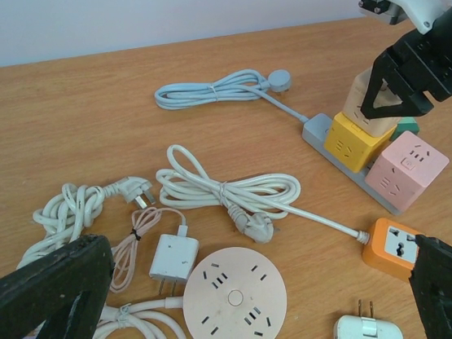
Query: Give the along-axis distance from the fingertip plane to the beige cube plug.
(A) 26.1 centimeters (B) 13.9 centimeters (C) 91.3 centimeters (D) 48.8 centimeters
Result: A
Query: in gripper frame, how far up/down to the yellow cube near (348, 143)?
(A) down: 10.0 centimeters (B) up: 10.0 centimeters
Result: A
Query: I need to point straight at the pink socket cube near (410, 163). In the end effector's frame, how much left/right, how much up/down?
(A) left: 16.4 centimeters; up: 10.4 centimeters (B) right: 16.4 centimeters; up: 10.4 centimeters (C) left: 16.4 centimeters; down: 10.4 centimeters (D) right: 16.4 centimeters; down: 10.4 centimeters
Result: D
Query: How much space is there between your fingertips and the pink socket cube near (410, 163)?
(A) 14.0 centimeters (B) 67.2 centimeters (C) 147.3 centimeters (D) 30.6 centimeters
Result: D
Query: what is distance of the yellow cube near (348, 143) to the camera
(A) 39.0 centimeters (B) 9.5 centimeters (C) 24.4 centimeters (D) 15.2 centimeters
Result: A
